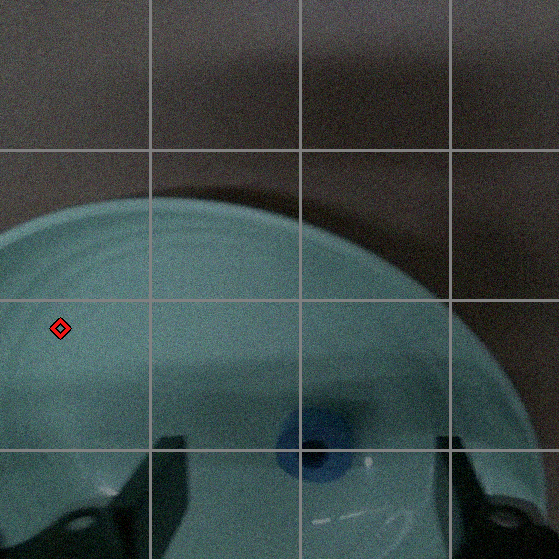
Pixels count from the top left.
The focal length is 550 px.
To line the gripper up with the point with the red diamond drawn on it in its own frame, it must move 0.037 m up.
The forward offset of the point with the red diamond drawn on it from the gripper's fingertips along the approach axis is 0.008 m.
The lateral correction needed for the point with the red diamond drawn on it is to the left.
